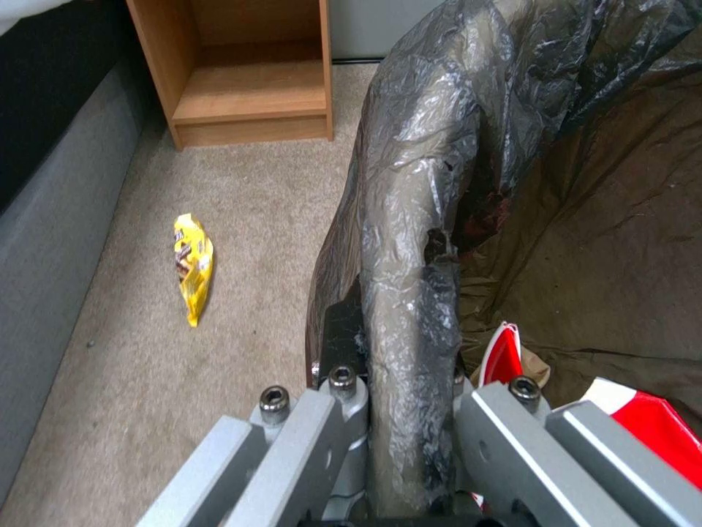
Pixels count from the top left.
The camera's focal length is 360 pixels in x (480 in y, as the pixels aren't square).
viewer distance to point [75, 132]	654 millimeters
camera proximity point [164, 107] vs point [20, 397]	point [20, 397]
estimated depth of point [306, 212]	767 millimeters
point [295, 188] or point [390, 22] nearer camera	point [295, 188]
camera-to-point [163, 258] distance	707 millimeters
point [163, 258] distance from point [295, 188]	293 millimeters
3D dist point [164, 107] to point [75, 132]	210 millimeters
